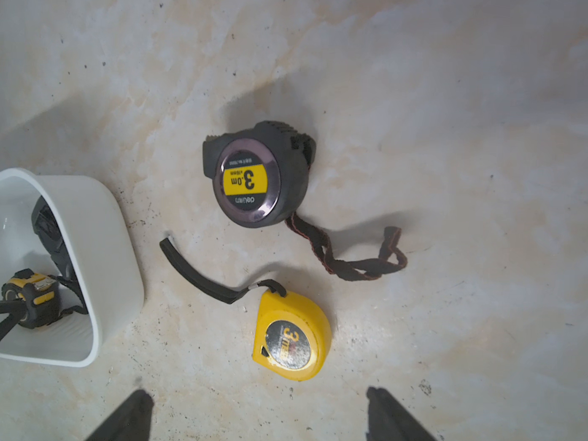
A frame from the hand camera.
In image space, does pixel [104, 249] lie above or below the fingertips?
above
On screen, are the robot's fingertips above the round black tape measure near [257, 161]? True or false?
false
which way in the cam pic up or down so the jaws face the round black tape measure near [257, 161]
up
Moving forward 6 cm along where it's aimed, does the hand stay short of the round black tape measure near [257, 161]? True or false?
true
